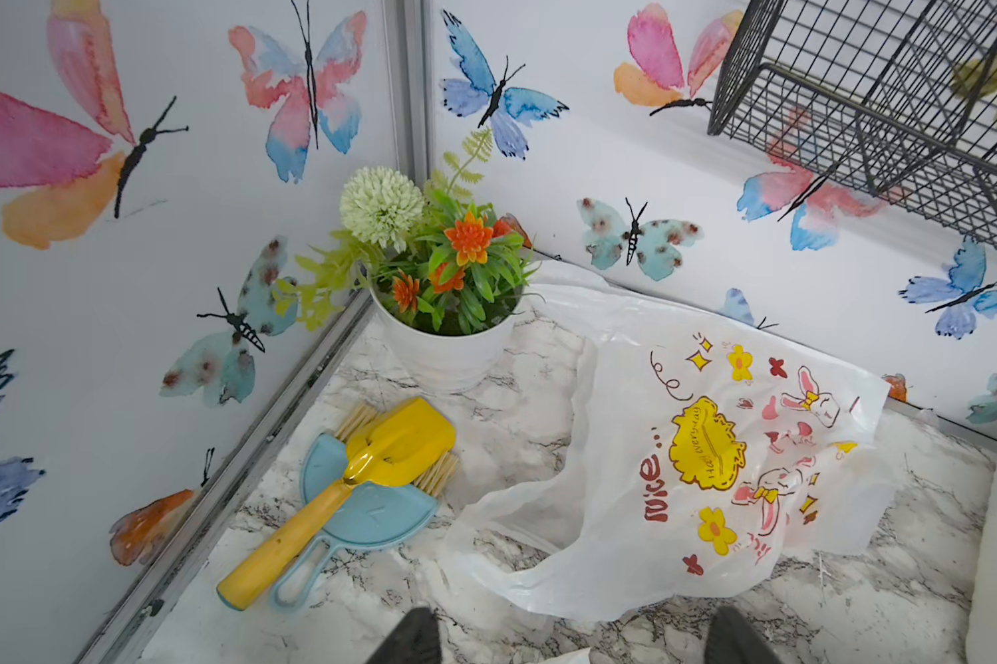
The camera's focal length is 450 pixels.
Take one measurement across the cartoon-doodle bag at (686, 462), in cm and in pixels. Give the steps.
True size ≈ 30.1 cm
Edge pixels: (638, 606), (735, 321)
Apparent size = √((735 - 638)² + (606 - 321)²) = 301 px
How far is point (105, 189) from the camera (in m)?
0.266
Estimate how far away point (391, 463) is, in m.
0.385
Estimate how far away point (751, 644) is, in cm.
8.0
